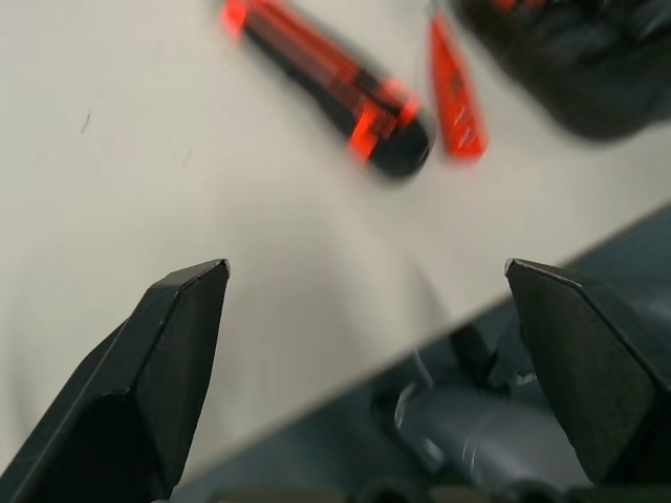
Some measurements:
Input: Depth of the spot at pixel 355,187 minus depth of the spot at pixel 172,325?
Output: 11.5 cm
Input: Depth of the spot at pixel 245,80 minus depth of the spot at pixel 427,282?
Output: 2.8 cm
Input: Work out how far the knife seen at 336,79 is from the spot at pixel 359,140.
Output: 3.3 cm
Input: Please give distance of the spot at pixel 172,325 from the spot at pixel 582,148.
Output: 21.6 cm
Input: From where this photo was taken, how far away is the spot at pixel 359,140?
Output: 18.3 cm
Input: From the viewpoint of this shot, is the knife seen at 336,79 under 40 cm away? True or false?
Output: true
